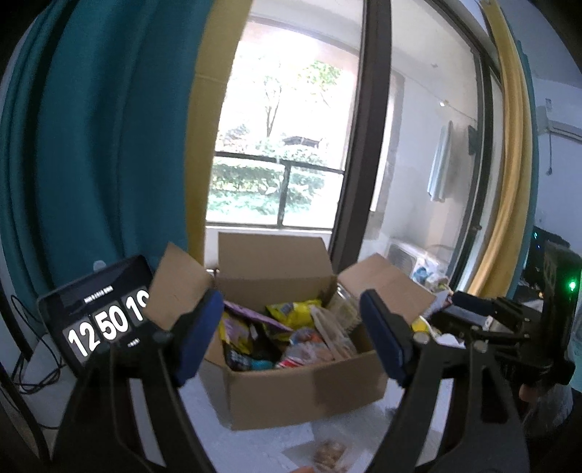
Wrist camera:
Query: farther from camera: point (353, 253) or point (425, 350)? Answer in a sentence.
Result: Point (353, 253) is more distant.
Query: Range to point (219, 202)? Answer in a sentence.
Result: The depth is 179.3 cm.
Query: Give me the range from the camera to point (134, 307). Tell me briefly.
Result: 31.0 cm, roughly.
